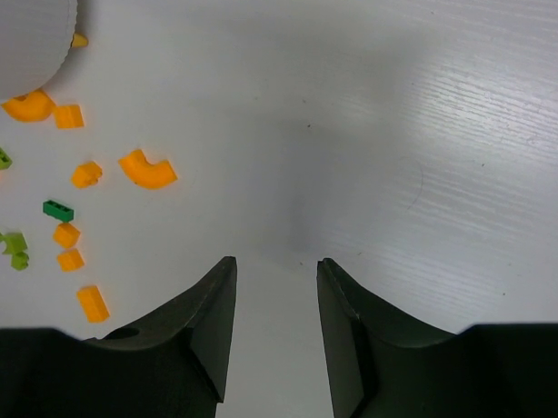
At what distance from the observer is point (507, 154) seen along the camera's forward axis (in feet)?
0.630

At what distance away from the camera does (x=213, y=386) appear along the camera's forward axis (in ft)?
0.308

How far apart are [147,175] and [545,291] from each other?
0.266 metres

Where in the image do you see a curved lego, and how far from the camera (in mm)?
(148, 170), 254 mm

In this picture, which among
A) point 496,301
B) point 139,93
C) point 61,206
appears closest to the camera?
point 496,301

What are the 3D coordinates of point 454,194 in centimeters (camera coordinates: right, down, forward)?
(10.2, -0.8, 20.6)

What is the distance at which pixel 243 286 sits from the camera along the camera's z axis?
10.61 inches

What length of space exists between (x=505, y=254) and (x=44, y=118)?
333 mm

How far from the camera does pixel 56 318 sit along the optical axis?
0.344m

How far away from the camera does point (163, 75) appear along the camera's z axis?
23.4 centimetres

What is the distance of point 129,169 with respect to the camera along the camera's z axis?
256 mm

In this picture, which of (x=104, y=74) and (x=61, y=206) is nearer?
(x=104, y=74)

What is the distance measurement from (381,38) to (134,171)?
0.182 meters

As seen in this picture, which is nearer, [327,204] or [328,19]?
[328,19]

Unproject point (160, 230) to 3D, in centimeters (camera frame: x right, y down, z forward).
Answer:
(-9.1, 1.6, 27.5)

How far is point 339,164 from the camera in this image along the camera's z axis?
220 mm

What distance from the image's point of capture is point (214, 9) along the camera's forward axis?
0.695 ft

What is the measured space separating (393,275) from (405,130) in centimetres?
9.4
